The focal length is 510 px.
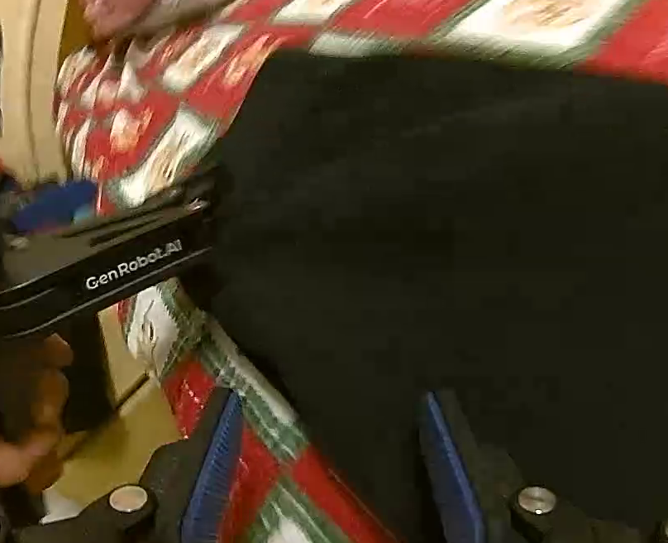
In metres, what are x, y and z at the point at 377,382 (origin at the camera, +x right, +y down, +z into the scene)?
(0.012, 0.030, 0.137)

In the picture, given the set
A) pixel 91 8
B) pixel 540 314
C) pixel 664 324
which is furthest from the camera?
pixel 91 8

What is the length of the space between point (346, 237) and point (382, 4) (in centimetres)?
19.7

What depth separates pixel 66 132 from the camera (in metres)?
0.561

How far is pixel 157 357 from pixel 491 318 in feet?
0.525

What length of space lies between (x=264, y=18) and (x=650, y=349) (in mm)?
369

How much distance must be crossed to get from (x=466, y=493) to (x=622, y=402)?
1.93 inches

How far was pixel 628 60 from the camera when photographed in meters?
0.158

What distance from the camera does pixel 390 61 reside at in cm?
18.7

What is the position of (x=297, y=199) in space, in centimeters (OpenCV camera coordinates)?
(-1.3, -2.6, 18.4)

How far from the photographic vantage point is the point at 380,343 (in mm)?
143

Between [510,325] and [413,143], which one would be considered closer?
[510,325]

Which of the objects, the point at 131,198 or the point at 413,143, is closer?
the point at 413,143

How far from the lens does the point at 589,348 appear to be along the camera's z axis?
0.110 meters

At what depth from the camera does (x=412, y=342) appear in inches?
5.39

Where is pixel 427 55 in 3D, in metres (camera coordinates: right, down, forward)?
(0.036, -0.082, 0.179)

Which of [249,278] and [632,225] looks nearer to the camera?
[632,225]

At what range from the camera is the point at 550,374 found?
4.45 inches

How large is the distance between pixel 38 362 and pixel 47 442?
25mm

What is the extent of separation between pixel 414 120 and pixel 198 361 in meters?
0.125

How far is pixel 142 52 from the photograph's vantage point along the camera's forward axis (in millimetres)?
530

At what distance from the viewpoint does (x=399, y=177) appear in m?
0.157

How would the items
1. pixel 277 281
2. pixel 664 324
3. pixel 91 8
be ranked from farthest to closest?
pixel 91 8
pixel 277 281
pixel 664 324
